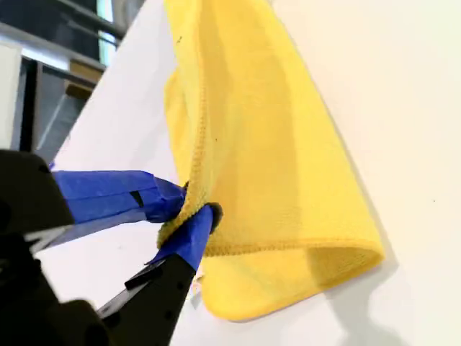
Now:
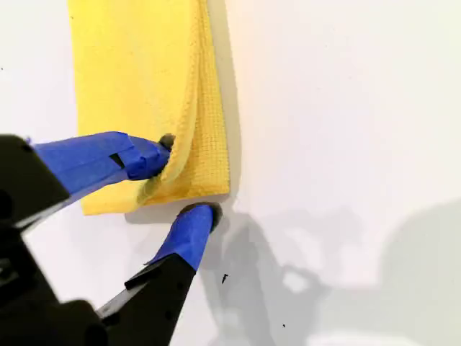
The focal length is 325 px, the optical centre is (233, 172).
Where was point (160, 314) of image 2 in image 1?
on the gripper
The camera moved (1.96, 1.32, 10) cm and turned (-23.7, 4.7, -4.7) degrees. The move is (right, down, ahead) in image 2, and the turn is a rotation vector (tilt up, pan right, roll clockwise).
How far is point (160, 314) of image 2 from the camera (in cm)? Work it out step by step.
Match in image 1: it moves with the camera, so can't triangulate
Depth ~ 8.5 cm
